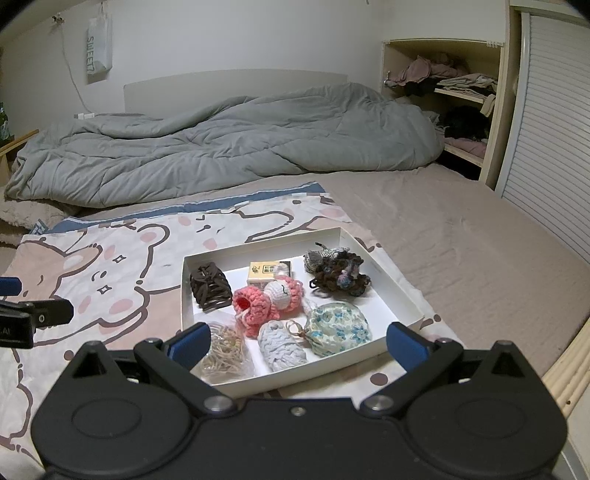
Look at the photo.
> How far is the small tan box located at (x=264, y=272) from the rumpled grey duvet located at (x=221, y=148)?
~61.7cm
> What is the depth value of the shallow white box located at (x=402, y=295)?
~39.8cm
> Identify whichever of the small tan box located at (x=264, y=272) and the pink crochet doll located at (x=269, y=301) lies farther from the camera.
the small tan box
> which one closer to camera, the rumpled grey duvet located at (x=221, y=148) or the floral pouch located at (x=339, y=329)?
the floral pouch
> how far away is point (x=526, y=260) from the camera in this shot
~55.5cm
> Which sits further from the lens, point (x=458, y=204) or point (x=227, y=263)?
point (x=458, y=204)
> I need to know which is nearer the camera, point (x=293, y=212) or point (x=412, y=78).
point (x=293, y=212)
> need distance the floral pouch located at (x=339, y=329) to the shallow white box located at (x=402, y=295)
~11.5cm
